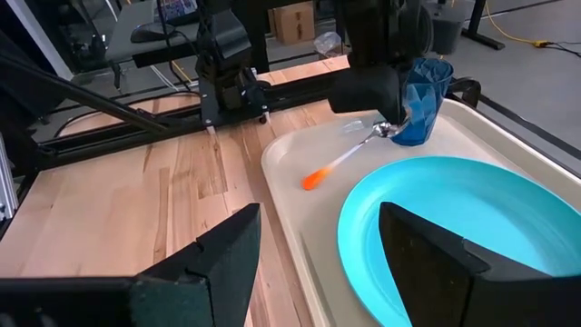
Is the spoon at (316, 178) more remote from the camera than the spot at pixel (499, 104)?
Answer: No.
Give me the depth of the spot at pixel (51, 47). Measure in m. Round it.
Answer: 2.58 metres.
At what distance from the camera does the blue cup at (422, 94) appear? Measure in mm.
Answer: 379 millimetres.
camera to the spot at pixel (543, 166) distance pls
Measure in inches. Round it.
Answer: 15 inches.
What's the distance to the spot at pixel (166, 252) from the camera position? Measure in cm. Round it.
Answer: 36 centimetres.
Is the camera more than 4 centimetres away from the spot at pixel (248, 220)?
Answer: Yes.
